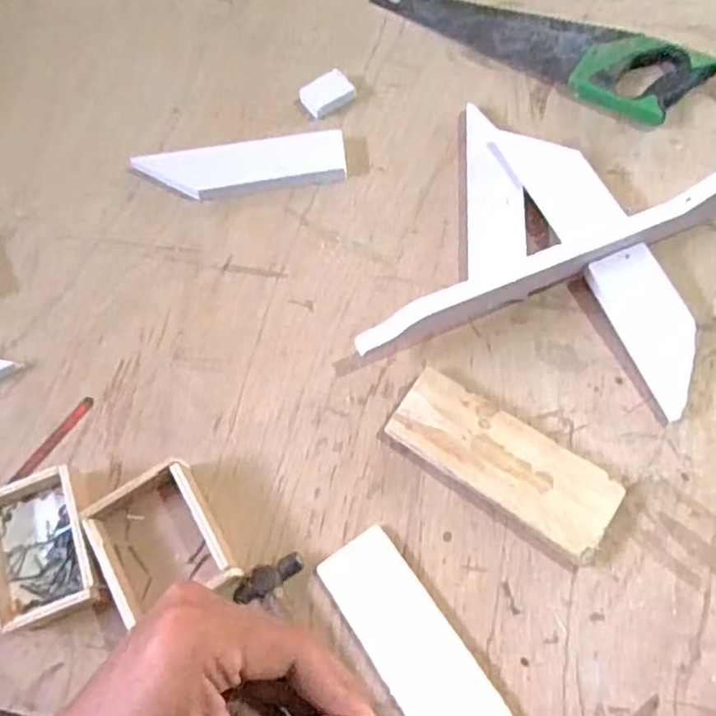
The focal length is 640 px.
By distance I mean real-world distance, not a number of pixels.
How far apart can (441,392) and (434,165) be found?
28.6cm

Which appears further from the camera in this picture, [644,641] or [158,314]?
[158,314]

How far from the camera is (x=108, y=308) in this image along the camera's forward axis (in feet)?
2.331

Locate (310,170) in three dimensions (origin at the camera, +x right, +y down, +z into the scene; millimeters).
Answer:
(-56, -222, 761)

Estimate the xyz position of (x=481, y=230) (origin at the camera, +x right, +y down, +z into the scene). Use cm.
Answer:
(13.9, -14.3, 72.1)

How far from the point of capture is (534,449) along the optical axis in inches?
24.43

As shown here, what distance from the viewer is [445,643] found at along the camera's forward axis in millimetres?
579

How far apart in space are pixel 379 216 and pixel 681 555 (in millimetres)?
465

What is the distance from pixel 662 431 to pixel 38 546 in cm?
61.5

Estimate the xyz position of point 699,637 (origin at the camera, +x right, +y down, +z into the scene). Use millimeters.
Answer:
(302, 247, 568)

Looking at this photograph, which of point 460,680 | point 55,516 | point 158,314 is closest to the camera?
point 460,680

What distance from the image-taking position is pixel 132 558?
2.005 feet

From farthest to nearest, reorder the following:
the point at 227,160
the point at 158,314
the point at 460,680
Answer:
the point at 227,160 > the point at 158,314 > the point at 460,680

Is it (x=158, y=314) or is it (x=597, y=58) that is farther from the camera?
(x=597, y=58)

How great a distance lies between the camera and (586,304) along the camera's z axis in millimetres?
685

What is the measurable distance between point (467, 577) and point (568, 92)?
58.6 cm

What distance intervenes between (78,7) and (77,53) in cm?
8.7

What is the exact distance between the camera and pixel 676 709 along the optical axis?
549mm

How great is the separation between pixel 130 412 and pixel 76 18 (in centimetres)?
56.4

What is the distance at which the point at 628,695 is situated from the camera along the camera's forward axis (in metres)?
0.556

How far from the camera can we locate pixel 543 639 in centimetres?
57.8

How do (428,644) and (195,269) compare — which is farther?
(195,269)

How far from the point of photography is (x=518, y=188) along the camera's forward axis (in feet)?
2.389
